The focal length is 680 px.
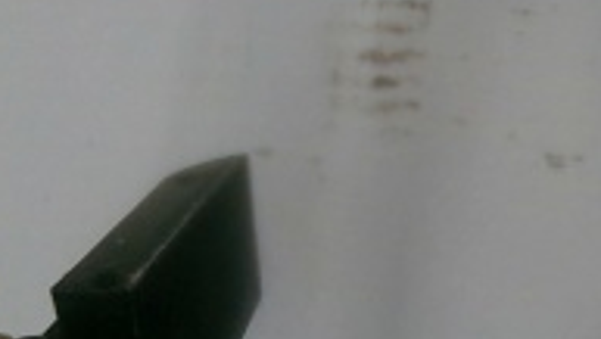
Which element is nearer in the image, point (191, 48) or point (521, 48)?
point (521, 48)

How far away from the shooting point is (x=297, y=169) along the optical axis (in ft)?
0.983

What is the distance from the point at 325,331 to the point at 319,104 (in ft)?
0.324

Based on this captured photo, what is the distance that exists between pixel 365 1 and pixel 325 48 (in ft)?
0.088

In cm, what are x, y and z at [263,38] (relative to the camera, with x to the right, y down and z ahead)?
(-1.5, -5.7, 30.5)

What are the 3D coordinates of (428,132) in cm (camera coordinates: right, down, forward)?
(5.5, -1.6, 28.6)

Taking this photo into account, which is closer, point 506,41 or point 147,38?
point 506,41

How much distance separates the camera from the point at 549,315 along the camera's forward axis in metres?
0.272

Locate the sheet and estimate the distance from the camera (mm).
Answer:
(73, 4), 326 mm

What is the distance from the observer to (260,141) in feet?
0.997

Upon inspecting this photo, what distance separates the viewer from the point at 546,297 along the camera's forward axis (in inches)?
10.74

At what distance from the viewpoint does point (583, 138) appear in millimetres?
271

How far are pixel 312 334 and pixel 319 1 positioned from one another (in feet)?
0.476

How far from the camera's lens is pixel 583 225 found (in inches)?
10.62

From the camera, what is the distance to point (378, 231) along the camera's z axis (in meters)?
0.290

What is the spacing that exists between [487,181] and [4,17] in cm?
23.0

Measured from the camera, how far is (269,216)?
0.991ft
